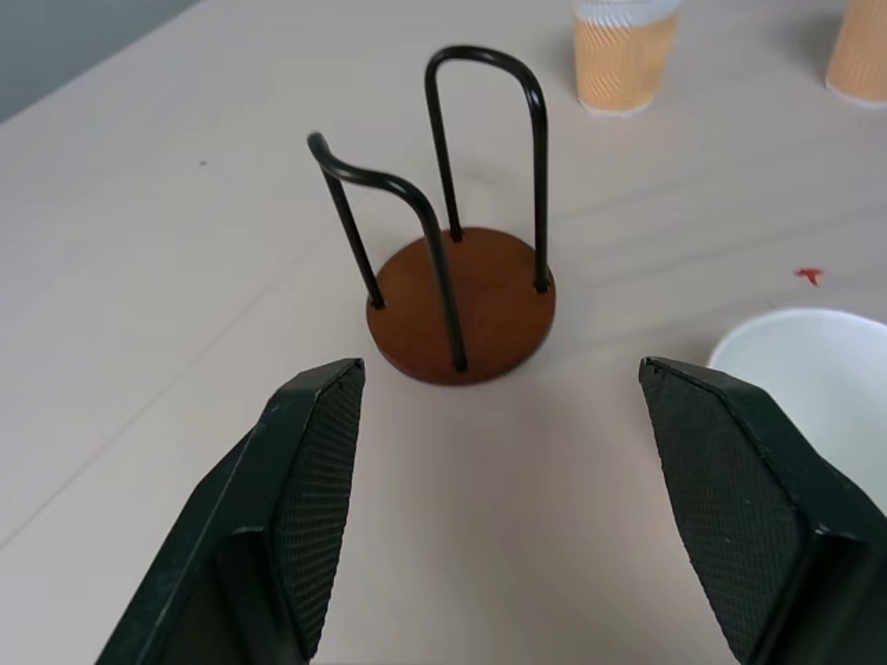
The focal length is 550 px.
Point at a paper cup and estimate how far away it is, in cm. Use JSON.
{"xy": [624, 35], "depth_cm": 32.4}
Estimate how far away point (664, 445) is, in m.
0.096
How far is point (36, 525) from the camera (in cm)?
29.2
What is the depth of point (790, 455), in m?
0.066
